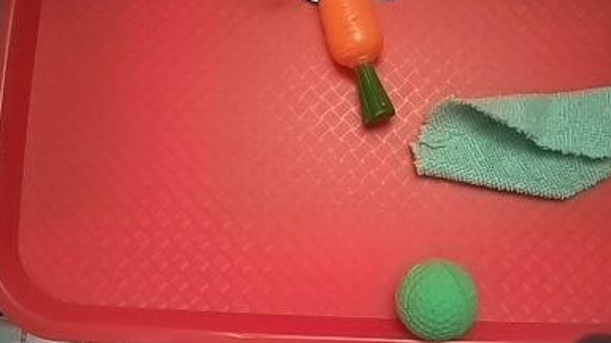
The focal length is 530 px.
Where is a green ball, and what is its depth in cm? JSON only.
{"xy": [437, 299], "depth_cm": 25.5}
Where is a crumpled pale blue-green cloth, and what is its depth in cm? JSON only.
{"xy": [564, 138], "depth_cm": 27.9}
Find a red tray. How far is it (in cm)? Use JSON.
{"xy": [173, 219], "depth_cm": 29.1}
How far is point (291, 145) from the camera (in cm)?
29.3
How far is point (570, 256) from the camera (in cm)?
28.5
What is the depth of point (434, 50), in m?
0.295
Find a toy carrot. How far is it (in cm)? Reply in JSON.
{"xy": [343, 8], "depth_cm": 28.0}
